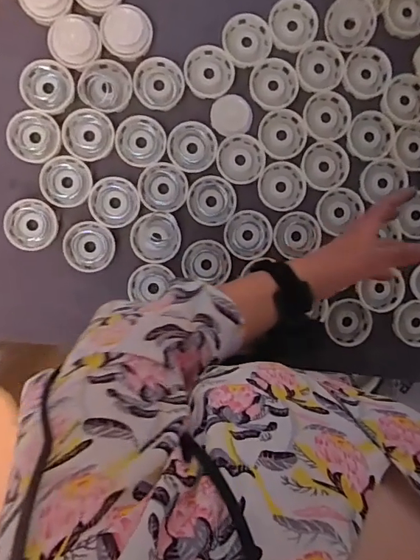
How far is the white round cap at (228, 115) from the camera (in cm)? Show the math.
Edges: (209, 115), (253, 115)
Actual size ~ 5.4 cm
Size in the image = 253 - 209 = 44 px
Focal length ~ 480 px
Distance = focal length * actual size / size in the image = 480 * 5.4 / 44 = 58.9 cm
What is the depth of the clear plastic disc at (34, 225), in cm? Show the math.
Edges: (2, 225), (58, 225)
Actual size ~ 6.9 cm
Size in the image = 58 - 2 = 56 px
Distance = focal length * actual size / size in the image = 480 * 6.9 / 56 = 59.1 cm
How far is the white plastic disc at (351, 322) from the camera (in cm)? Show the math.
Edges: (348, 297), (348, 347)
Actual size ~ 6.7 cm
Size in the image = 347 - 297 = 50 px
Distance = focal length * actual size / size in the image = 480 * 6.7 / 50 = 64.3 cm
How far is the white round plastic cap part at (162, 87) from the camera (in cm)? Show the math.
Edges: (159, 57), (159, 111)
Actual size ~ 6.7 cm
Size in the image = 111 - 57 = 54 px
Distance = focal length * actual size / size in the image = 480 * 6.7 / 54 = 59.6 cm
